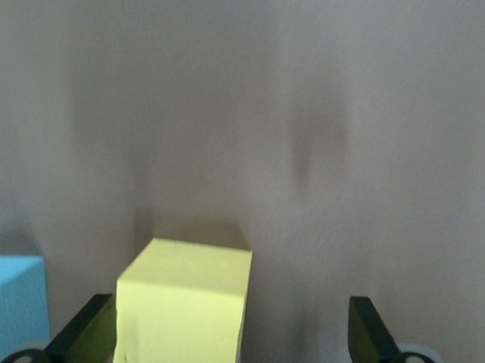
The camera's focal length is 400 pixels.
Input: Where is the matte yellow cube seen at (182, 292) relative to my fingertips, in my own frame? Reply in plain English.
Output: Approximately 0.9 inches to the left, 0.2 inches up and 0.6 inches forward.
